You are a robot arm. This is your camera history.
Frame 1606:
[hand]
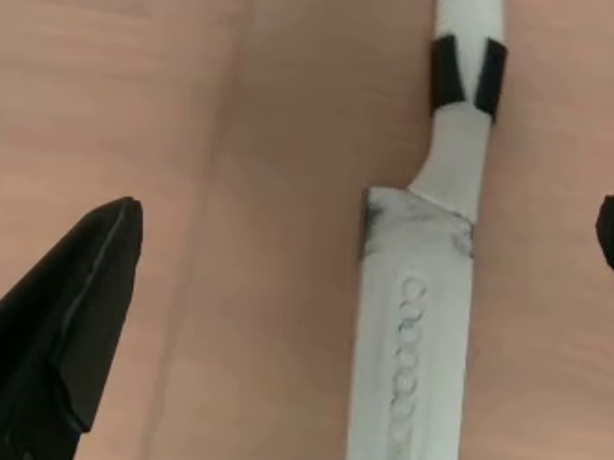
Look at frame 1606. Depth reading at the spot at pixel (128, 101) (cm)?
26.2

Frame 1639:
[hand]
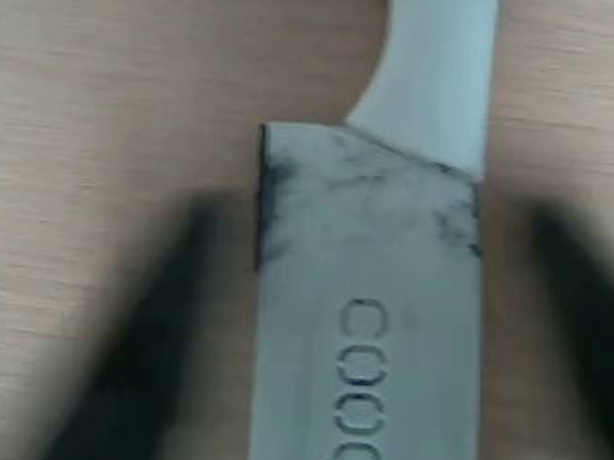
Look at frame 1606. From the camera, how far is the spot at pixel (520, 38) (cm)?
26.4

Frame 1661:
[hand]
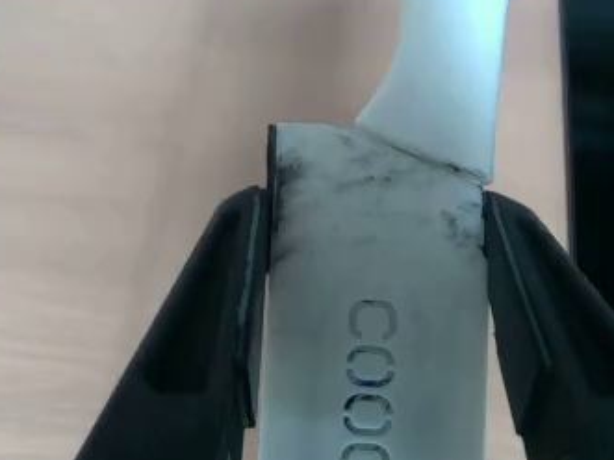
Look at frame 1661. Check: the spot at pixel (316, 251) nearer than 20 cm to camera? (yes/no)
yes

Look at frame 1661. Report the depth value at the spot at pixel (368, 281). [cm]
11.4

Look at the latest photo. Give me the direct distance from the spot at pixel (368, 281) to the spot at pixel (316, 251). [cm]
1.1

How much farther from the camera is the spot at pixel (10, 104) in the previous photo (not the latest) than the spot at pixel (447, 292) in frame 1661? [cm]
2.3

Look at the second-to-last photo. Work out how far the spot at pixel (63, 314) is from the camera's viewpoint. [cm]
13.3

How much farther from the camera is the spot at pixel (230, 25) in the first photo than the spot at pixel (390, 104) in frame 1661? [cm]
14.9

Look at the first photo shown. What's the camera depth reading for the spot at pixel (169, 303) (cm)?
24.8

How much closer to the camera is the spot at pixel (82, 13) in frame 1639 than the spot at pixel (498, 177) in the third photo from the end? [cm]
11.3

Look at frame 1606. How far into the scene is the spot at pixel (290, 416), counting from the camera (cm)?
23.7

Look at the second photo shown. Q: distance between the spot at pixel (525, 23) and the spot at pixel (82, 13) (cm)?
10.1

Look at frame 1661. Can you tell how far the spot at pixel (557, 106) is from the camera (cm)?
32.4

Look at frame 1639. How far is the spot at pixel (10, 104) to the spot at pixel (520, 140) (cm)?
11.4

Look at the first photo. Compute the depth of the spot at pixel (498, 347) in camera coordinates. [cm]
23.8

